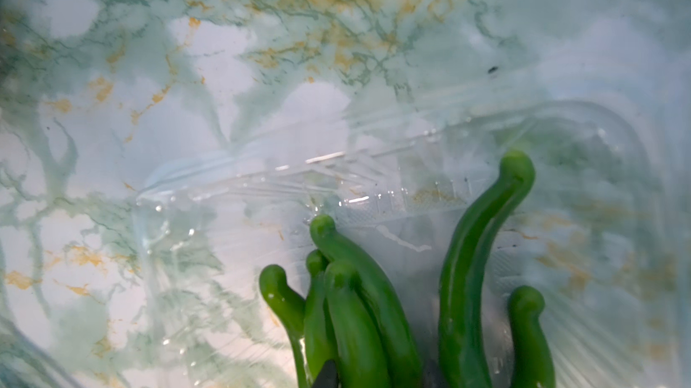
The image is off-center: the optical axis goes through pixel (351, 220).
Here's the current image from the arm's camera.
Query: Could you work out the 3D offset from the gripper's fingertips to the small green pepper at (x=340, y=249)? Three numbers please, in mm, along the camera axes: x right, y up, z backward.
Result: (-12, 38, -19)
